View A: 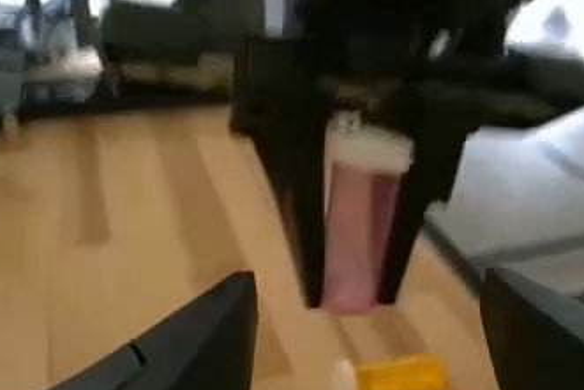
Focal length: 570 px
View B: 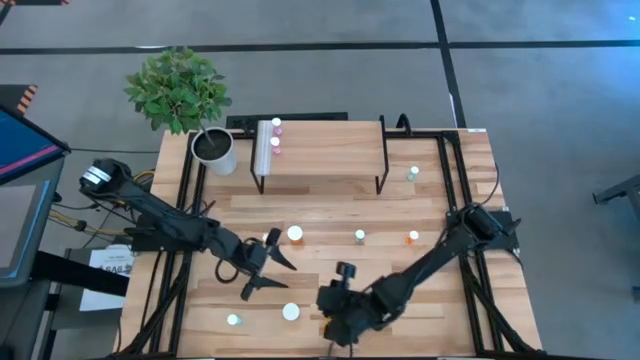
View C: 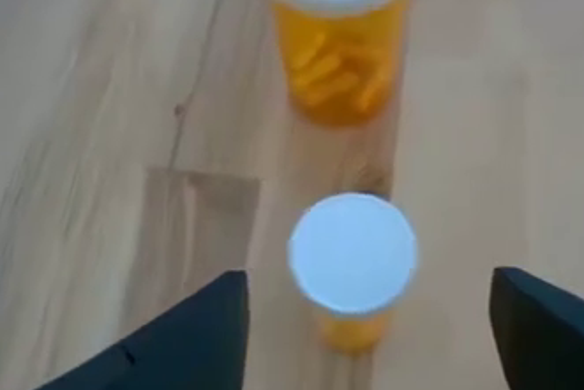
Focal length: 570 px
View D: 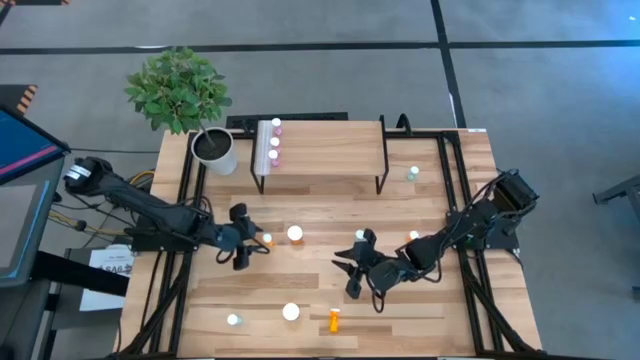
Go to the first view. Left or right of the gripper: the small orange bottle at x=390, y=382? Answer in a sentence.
In the photo, the small orange bottle at x=390, y=382 is found to the right of the gripper.

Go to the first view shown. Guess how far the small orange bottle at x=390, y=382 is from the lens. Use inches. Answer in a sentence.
The depth of the small orange bottle at x=390, y=382 is 12.5 in.

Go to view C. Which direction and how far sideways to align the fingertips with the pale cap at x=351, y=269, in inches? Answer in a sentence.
Taken left-right from the claw, the pale cap at x=351, y=269 is located 0.1 in to the left.

